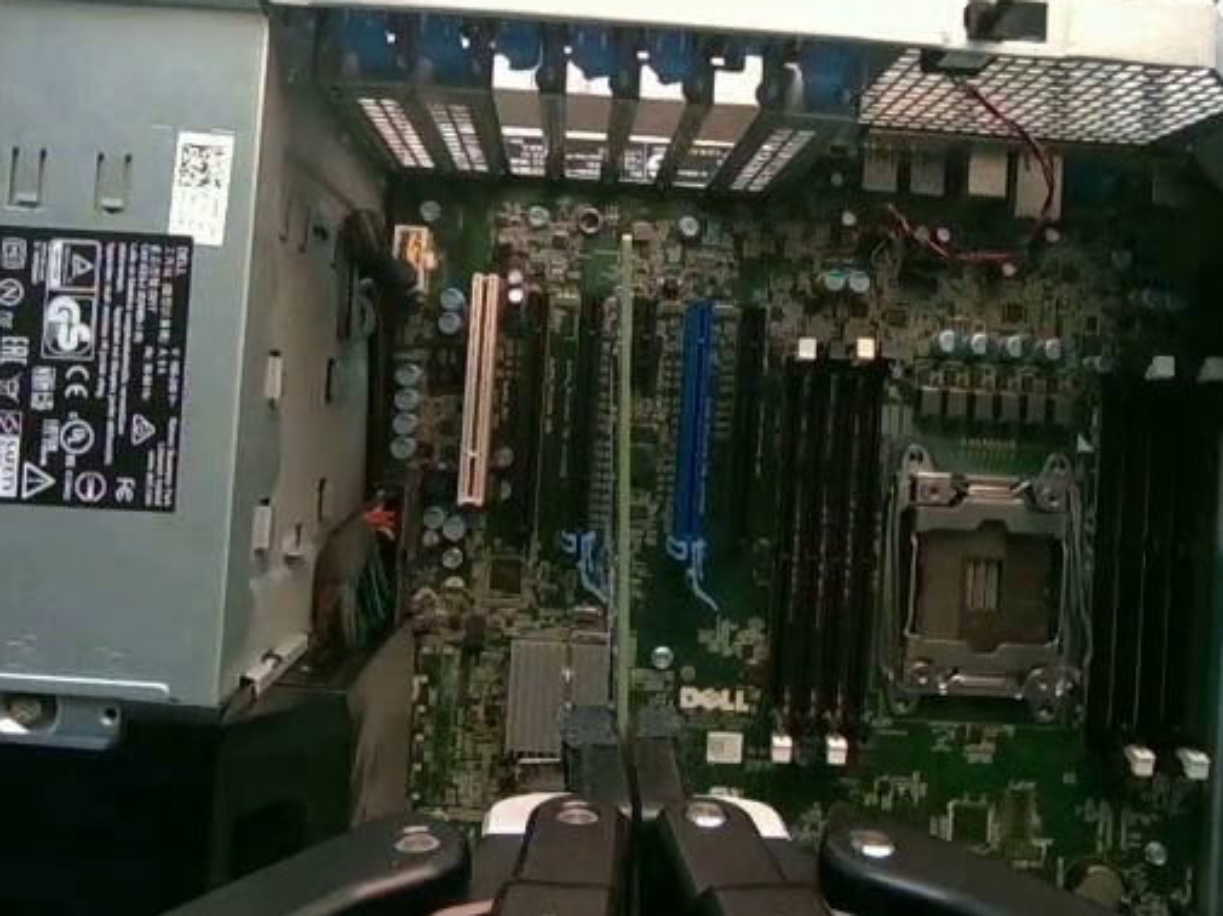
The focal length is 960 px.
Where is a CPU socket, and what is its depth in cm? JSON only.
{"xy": [984, 573], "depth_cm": 36.5}
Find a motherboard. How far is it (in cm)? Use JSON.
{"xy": [817, 478], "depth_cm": 36.6}
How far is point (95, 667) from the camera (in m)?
0.217
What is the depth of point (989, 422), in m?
0.369
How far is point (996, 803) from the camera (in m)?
0.364
